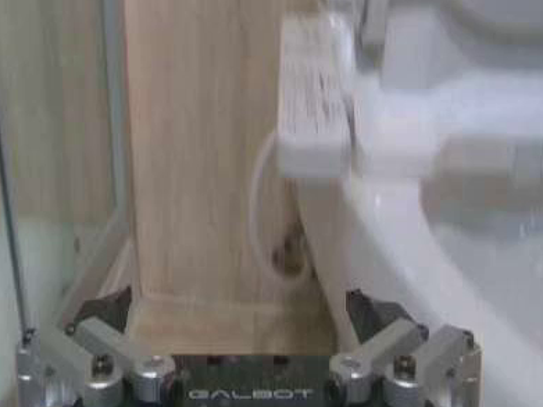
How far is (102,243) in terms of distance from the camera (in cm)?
81.9

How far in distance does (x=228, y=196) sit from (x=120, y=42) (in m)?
0.330

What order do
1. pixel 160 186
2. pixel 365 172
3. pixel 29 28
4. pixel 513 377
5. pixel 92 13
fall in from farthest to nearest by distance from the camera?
1. pixel 160 186
2. pixel 92 13
3. pixel 29 28
4. pixel 365 172
5. pixel 513 377

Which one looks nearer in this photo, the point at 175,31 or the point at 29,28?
the point at 29,28

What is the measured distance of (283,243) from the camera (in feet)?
3.257

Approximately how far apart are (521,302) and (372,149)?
0.202m

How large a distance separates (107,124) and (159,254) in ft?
0.798

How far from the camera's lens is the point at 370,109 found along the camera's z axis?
52.1cm

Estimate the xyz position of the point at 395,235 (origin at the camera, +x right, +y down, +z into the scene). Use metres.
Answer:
(0.109, 0.021, 0.423)

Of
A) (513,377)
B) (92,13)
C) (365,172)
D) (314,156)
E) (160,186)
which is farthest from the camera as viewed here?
(160,186)

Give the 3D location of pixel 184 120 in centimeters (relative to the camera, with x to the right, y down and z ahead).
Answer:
(-18.4, -13.0, 91.4)

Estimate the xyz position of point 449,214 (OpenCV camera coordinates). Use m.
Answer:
(0.194, 0.008, 0.523)

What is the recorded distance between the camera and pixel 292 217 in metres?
0.977

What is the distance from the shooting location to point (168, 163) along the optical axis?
3.081ft

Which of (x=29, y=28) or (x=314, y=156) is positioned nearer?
(x=314, y=156)

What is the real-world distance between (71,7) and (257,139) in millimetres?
404

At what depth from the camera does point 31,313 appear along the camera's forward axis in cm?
61.3

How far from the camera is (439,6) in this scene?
50.3 centimetres

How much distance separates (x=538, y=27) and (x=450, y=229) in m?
0.185

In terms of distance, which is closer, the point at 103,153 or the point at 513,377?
the point at 513,377

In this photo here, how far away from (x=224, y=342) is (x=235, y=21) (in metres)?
0.495

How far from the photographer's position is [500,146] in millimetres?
498

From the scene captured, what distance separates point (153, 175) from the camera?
3.112 feet
